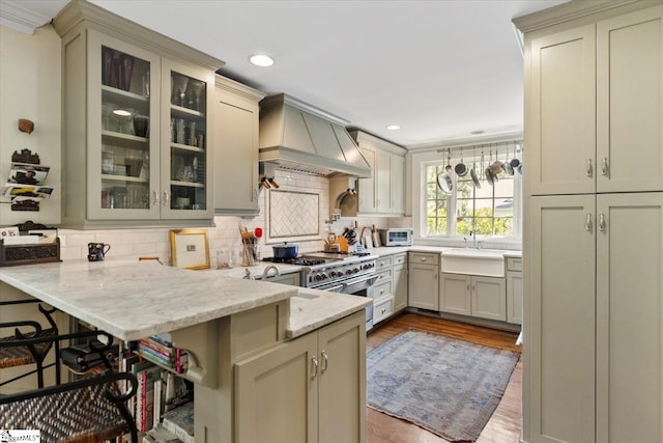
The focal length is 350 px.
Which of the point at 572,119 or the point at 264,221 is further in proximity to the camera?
the point at 264,221

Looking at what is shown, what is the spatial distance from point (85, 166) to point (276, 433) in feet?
5.55

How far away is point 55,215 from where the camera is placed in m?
2.03

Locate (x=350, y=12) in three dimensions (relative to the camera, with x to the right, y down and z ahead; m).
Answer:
(0.10, -1.11, 1.86)

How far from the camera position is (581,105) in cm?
183

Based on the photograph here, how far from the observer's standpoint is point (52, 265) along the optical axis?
6.15 feet

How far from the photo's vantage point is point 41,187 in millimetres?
1938

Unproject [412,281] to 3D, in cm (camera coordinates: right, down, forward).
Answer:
(113, 84, 487)

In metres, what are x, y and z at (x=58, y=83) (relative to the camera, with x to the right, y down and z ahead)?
(-1.60, -0.81, 2.05)

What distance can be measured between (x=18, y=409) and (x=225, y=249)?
198cm

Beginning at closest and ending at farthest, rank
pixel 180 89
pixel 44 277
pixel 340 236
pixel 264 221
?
pixel 44 277 → pixel 180 89 → pixel 264 221 → pixel 340 236

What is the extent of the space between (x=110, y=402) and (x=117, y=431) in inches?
3.5

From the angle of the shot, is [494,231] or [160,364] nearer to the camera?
[160,364]

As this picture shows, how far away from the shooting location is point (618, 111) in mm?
1744

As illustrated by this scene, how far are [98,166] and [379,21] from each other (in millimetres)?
1756

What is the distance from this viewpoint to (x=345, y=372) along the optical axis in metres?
1.47

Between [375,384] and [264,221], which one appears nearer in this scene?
[375,384]

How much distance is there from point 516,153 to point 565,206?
10.2ft

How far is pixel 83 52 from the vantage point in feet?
6.18

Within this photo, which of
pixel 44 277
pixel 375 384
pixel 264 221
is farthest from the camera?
pixel 264 221

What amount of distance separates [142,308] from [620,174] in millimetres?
2156

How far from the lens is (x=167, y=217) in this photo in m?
2.25

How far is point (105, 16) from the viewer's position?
1875 millimetres
